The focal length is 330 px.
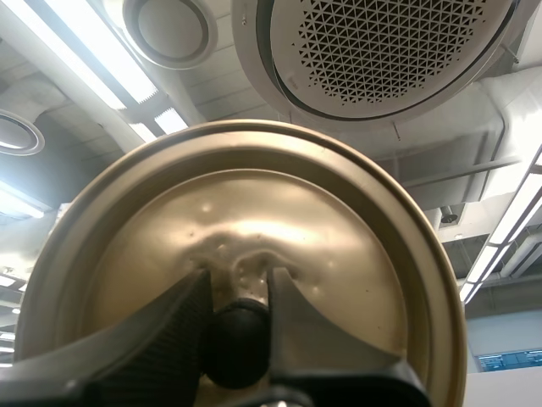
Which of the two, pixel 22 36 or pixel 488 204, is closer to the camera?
pixel 22 36

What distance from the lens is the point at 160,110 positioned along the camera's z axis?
1235 millimetres

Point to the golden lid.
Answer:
(339, 254)

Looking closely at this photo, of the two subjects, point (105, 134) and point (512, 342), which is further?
point (512, 342)

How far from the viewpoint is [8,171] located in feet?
6.992

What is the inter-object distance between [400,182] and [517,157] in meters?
0.582

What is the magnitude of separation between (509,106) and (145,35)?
5.010 feet

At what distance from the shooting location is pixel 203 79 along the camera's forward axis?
216.9 cm

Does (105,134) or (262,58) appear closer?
(262,58)

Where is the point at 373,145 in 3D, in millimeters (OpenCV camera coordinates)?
(462, -274, 1587)

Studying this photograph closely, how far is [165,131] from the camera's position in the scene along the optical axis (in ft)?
4.311

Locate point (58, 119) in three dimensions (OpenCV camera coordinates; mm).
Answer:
(-1544, -586, 2298)

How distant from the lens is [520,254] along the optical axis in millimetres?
2792

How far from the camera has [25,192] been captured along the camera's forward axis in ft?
7.278

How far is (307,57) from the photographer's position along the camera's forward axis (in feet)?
3.465

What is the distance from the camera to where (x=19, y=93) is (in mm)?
1483

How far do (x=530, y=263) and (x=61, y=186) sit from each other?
158.22 inches

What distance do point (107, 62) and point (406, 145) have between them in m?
1.295
